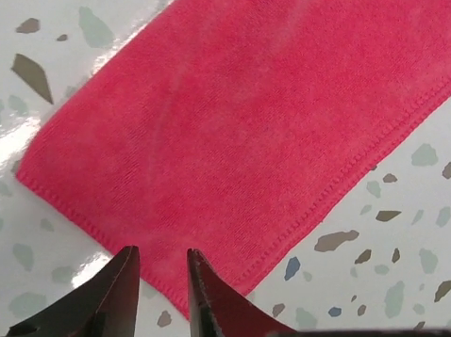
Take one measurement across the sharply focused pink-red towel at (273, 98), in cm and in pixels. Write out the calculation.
True span ≈ 14.7 cm
Edge pixels: (177, 0), (355, 182)
Apparent span = √((355 − 177)² + (182 − 0)²) = 255 px
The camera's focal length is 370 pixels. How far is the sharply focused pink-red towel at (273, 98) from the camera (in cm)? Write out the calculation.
Distance from the camera = focal length × true span ÷ apparent span = 370 × 14.7 ÷ 255 = 21.3 cm
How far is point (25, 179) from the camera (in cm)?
18.6
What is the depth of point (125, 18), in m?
0.181
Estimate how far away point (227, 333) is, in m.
0.067
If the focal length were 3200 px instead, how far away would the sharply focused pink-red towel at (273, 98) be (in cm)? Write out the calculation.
Distance from the camera = focal length × true span ÷ apparent span = 3200 × 14.7 ÷ 255 = 184.5 cm
